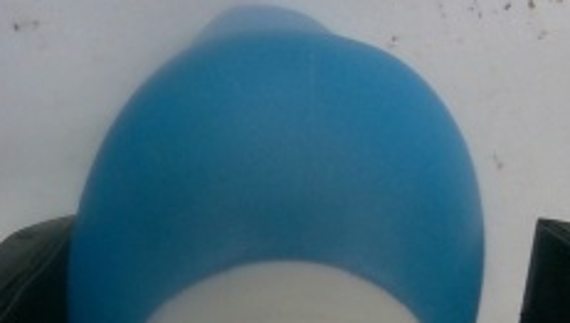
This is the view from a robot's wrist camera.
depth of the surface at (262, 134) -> Somewhere near 7.2 cm.
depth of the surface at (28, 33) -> Somewhere near 20.6 cm.
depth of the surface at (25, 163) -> Somewhere near 21.8 cm.
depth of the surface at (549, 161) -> Somewhere near 23.4 cm.
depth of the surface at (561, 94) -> Somewhere near 22.7 cm.
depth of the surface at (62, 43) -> Somewhere near 20.8 cm.
